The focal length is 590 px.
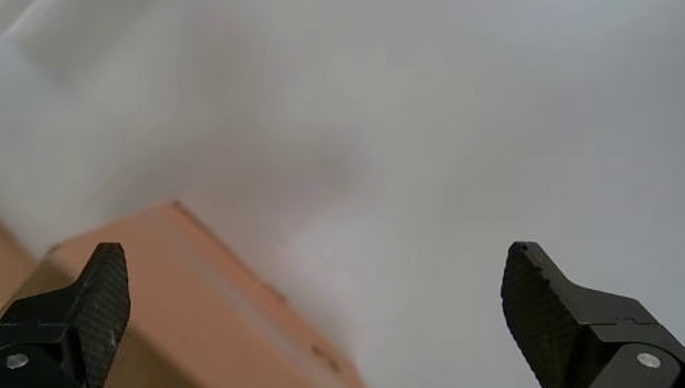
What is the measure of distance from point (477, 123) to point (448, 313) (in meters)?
0.144

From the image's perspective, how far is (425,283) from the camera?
452 millimetres

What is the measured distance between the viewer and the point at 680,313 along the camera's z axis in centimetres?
50.5

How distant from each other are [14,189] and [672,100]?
477 millimetres

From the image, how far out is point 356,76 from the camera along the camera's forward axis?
41.9 cm

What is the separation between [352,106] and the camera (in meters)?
0.421

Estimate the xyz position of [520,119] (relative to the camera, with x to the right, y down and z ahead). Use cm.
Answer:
(12.7, -5.4, 45.2)

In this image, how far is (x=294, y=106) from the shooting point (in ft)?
1.350

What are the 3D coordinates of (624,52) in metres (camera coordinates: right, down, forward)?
(0.201, -0.102, 0.461)

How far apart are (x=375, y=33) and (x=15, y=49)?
0.782 ft

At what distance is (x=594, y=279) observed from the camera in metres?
0.484

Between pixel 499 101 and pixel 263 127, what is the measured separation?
171 millimetres

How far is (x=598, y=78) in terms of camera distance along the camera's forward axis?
1.510ft

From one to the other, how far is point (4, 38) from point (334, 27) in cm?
21.6

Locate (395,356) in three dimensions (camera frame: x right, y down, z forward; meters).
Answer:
(0.039, 0.124, 0.454)

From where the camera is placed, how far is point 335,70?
0.415 meters

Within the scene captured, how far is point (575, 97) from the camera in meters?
0.459

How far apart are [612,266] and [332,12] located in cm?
29.0
